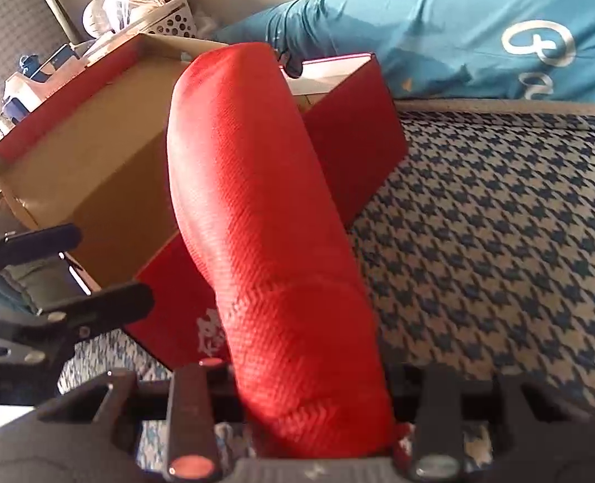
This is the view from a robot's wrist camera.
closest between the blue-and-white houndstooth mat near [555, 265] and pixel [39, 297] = the blue-and-white houndstooth mat near [555, 265]
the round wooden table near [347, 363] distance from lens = can't see any round wooden table
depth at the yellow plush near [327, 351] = can't see any yellow plush
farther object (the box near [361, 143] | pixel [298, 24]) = pixel [298, 24]
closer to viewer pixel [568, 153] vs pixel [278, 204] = pixel [278, 204]
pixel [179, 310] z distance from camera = 29 cm
